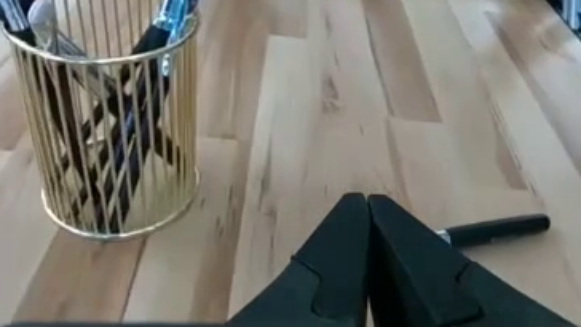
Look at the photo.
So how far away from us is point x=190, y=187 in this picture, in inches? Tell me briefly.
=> The photo places point x=190, y=187 at a depth of 11.1 in.
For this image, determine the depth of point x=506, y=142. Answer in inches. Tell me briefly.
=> The depth at point x=506, y=142 is 13.9 in.
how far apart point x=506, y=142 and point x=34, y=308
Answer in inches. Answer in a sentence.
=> The real-world distance between point x=506, y=142 and point x=34, y=308 is approximately 11.7 in.
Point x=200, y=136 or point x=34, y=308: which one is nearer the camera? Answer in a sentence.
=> Between point x=200, y=136 and point x=34, y=308, the lens is nearest to point x=34, y=308.
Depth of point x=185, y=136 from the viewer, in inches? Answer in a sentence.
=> From the viewpoint of this photo, point x=185, y=136 is 10.3 in away.
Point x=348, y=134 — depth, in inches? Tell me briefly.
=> The camera sees point x=348, y=134 at a depth of 13.4 in.
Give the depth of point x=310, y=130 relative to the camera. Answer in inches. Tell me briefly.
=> In camera coordinates, point x=310, y=130 has a depth of 13.4 in.
